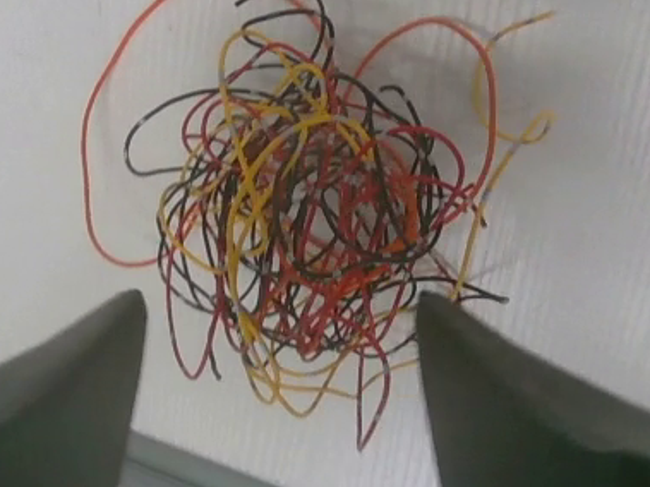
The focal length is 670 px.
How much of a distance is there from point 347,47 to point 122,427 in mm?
160

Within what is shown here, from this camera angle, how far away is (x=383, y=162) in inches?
9.12

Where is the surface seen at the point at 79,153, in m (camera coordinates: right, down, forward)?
(-0.108, -0.040, 0.288)

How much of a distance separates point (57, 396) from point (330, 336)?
17.3 cm

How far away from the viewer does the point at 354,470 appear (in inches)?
11.48

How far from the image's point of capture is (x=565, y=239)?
235 millimetres

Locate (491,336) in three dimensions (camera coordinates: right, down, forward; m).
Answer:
(0.028, 0.016, 0.116)

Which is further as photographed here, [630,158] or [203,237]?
[203,237]

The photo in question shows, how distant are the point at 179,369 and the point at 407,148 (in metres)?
0.149

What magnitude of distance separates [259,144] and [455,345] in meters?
0.133

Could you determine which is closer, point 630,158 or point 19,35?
point 630,158

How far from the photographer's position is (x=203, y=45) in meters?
0.255

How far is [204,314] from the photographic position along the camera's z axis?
0.961 ft

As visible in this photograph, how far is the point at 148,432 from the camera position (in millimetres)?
326

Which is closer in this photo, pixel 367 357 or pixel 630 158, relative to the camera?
pixel 630 158

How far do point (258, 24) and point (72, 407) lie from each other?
0.598 ft

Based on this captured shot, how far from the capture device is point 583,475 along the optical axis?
69 mm

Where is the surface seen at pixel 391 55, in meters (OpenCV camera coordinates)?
(0.023, -0.065, 0.234)

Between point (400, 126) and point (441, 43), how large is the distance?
3.1 cm

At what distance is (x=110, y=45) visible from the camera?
0.268 meters

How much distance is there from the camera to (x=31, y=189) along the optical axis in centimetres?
30.3

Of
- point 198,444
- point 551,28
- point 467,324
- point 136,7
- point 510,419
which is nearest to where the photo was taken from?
point 510,419

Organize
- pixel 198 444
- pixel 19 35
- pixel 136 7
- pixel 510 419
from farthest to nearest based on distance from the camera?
1. pixel 198 444
2. pixel 19 35
3. pixel 136 7
4. pixel 510 419
